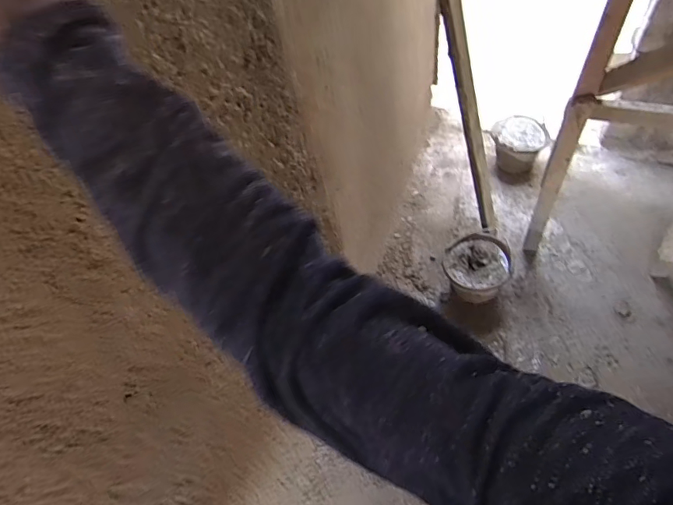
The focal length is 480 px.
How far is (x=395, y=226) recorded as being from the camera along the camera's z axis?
1.90 metres

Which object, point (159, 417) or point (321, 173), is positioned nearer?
point (159, 417)

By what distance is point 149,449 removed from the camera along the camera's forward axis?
2.333ft

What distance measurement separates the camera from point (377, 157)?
1.58 meters

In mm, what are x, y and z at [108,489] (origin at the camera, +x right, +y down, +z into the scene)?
(-290, 304, 650)

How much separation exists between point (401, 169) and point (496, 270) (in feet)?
1.97

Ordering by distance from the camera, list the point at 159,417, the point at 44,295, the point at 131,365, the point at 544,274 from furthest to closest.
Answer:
the point at 544,274 → the point at 159,417 → the point at 131,365 → the point at 44,295

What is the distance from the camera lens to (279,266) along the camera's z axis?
0.29m

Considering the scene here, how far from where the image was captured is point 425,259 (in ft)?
5.86

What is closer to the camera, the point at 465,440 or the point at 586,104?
the point at 465,440

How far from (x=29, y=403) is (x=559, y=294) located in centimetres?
154.9

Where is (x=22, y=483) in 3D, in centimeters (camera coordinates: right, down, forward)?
(-32.2, 23.9, 53.2)

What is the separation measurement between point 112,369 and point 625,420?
0.58m

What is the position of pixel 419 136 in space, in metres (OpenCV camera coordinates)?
(0.361, -0.500, 2.064)

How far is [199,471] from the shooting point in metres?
0.84

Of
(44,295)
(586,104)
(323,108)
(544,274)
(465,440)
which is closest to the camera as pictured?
(465,440)

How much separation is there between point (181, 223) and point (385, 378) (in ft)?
0.47

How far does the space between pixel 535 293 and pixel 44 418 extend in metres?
1.49

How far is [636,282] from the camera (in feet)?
5.26

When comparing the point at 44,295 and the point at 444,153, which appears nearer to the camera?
the point at 44,295

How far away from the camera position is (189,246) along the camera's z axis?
11.04 inches

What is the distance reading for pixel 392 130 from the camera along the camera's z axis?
1703mm

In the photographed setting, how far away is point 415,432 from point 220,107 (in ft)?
1.97
